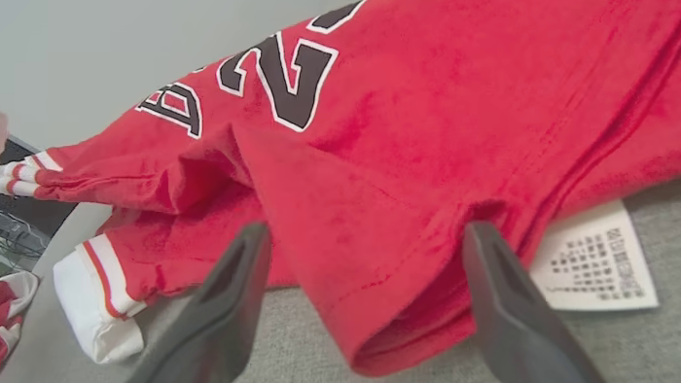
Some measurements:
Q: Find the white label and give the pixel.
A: x=591, y=260
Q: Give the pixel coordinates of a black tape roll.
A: not in view
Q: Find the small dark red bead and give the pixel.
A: no small dark red bead in view
